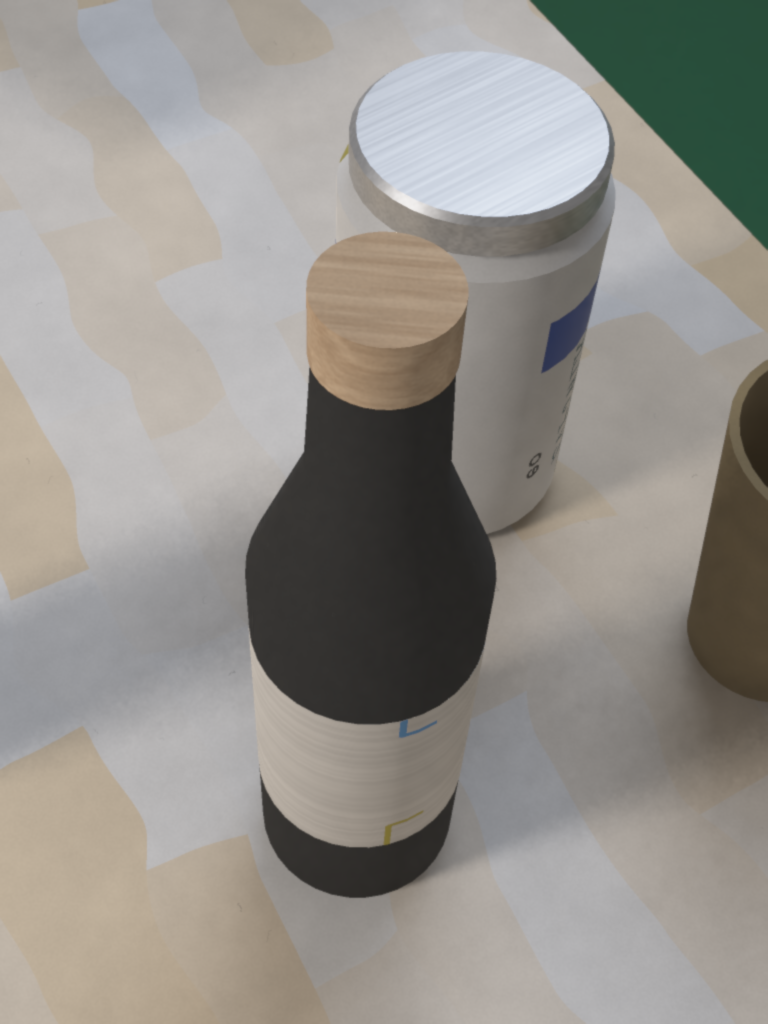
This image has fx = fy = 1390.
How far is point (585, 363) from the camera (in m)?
0.559
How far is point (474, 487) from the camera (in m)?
0.475
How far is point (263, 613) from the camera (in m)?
0.320
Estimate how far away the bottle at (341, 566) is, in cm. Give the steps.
Physical size ≈ 5.8 cm
Opposite edges: (245, 573), (494, 556)
Size in pixels = √((494 − 245)² + (573 − 556)²) = 250 px
Distance from the camera = focal length × physical size ÷ size in pixels = 1390 × 5.8 ÷ 250 = 32.2 cm
